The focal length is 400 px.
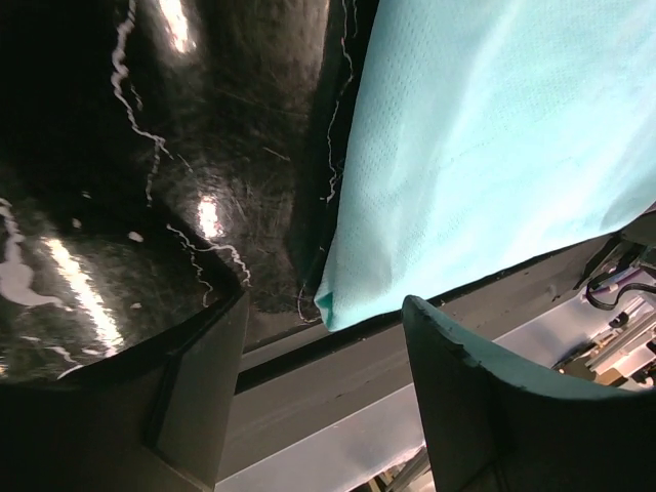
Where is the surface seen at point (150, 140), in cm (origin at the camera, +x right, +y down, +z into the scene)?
(-4.3, -2.6, 9.5)

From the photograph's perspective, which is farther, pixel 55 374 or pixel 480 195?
pixel 480 195

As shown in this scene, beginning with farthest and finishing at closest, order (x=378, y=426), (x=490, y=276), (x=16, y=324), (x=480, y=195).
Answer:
(x=378, y=426), (x=490, y=276), (x=480, y=195), (x=16, y=324)

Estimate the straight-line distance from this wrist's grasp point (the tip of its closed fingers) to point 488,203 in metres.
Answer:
0.081

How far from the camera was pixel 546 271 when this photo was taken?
0.325m

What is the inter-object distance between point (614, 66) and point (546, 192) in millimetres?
59

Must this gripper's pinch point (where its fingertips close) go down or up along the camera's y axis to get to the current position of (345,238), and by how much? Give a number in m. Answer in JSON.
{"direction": "up", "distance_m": 0.023}

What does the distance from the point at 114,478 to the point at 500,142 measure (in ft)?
0.482

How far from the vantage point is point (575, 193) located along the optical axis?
7.96 inches

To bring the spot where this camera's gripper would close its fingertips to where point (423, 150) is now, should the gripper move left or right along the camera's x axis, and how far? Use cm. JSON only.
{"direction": "right", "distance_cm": 3.1}

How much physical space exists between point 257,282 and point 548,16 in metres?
0.126

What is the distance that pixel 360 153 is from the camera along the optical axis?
11.3 cm

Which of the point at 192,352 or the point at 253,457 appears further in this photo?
the point at 253,457

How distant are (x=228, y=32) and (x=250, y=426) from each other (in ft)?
0.740

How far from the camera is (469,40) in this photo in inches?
3.89

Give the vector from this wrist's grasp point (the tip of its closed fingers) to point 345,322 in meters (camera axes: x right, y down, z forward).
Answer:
(0.009, 0.011, 0.016)

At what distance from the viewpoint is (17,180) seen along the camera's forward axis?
0.284 feet

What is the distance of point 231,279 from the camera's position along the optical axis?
0.144 meters

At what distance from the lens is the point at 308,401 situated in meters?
0.263

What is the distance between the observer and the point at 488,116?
13.0 cm

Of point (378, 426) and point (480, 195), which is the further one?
point (378, 426)

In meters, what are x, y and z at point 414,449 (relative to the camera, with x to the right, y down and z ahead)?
(0.146, 0.342, 0.679)

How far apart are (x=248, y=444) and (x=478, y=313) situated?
0.193 meters

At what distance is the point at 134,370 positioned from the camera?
0.246 feet

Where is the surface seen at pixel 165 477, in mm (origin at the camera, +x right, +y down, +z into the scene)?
(-33, 46, 80)

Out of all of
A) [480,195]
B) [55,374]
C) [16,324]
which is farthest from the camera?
[480,195]

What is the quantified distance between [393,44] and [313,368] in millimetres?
183
